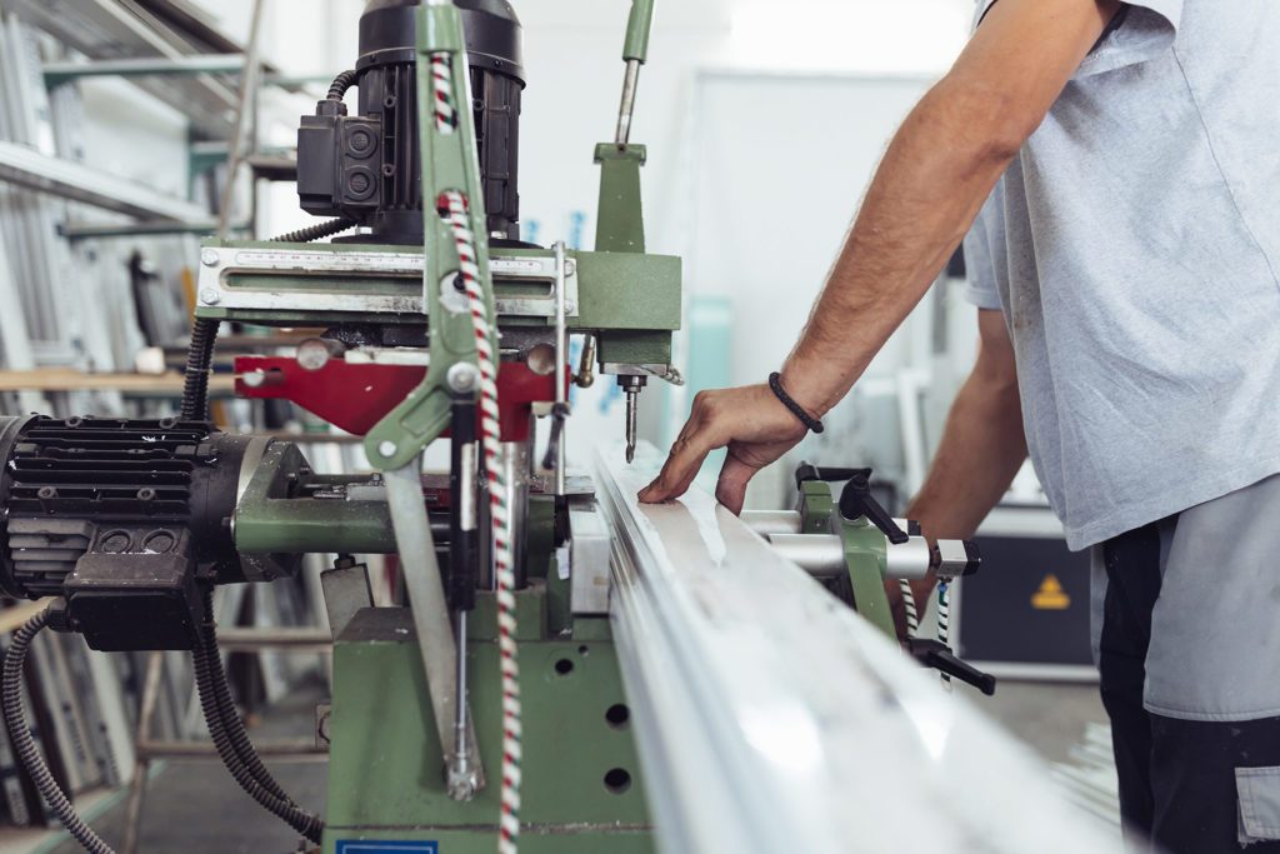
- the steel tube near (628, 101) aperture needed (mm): 11
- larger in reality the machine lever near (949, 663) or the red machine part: red machine part
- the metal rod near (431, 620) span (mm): 227
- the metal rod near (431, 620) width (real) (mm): 23
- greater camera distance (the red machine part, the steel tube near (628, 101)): steel tube
